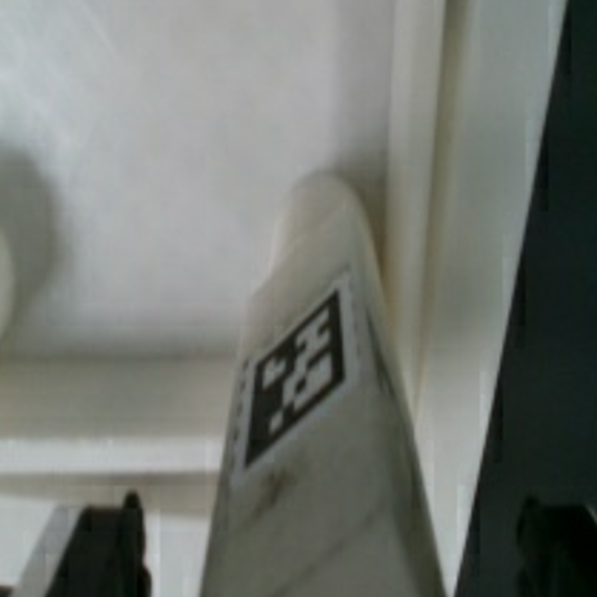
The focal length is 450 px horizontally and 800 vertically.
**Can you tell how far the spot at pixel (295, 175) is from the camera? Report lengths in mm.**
About 140 mm.

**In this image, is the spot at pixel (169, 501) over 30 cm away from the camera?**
No.

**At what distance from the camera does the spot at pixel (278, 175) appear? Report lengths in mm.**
About 140 mm.

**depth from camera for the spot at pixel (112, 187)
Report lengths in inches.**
About 5.5 in.

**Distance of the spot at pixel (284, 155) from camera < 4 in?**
No.

